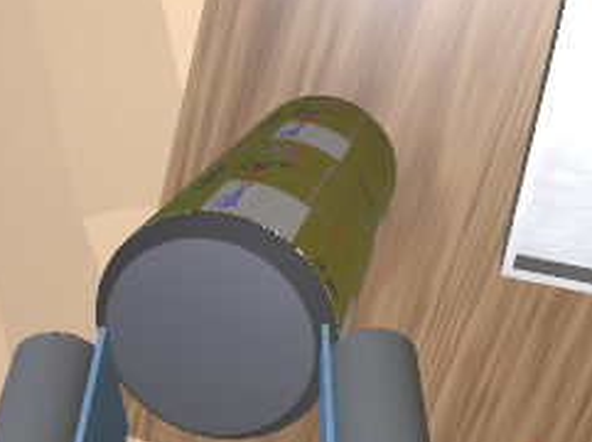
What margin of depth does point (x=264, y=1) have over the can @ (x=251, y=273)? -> 11.6 cm
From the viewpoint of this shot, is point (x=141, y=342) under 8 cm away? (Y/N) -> N
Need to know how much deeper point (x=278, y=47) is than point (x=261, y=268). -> 12.1 cm
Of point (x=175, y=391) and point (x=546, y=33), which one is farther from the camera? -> point (x=546, y=33)
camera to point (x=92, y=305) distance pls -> 33.8 cm
